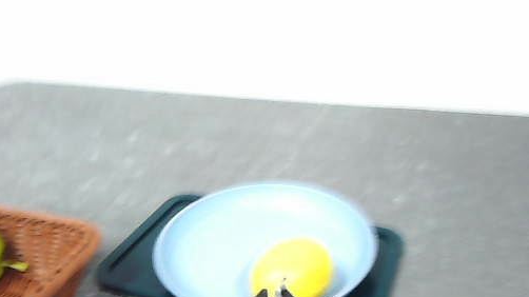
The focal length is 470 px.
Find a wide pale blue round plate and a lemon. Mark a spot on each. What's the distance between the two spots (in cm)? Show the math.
Wide pale blue round plate: pixel (206, 252), depth ~ 45.0 cm
Lemon: pixel (299, 263), depth ~ 36.4 cm
Difference in the image plane ~ 8.4 cm
Depth difference = 45.0 - 36.4 = 8.6 cm
Straight-line distance = sqrt(difference in the image plane**2 + depth difference**2) = sqrt(8.4**2 + 8.6**2) = 12.0 cm
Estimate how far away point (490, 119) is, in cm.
68.2
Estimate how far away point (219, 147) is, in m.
0.663
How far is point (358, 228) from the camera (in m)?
0.439
